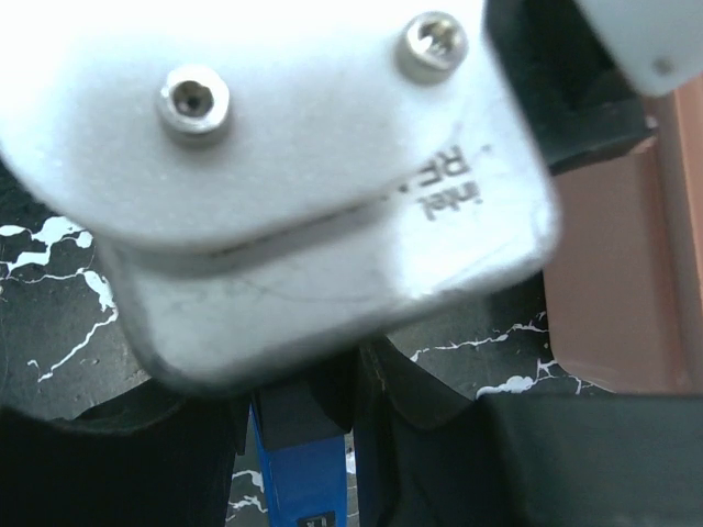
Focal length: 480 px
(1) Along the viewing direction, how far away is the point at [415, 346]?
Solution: ~222 millimetres.
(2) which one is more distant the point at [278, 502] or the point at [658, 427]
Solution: The point at [278, 502].
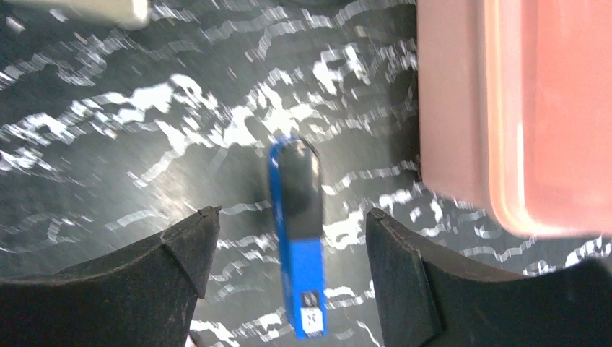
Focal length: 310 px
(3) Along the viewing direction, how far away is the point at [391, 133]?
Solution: ~267 millimetres.
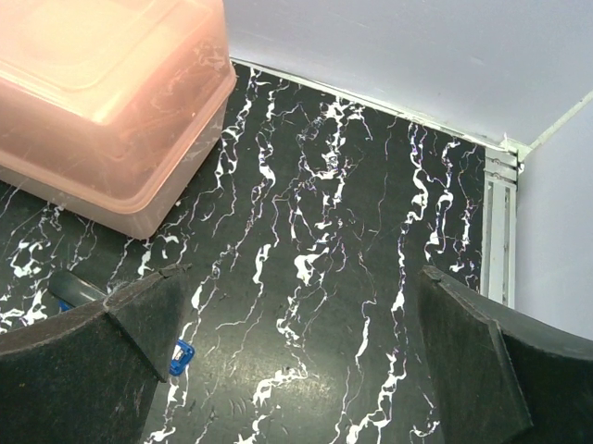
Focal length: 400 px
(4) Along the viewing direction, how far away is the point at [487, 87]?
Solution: ~579 millimetres.
